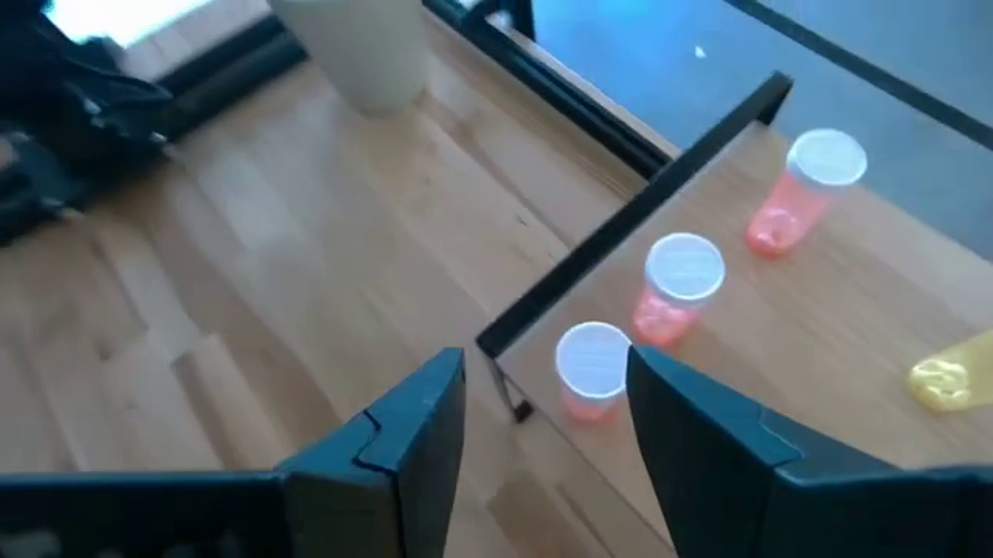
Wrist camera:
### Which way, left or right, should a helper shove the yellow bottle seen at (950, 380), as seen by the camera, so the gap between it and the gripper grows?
Right.

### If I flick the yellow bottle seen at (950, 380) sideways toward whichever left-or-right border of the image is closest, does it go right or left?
Right.

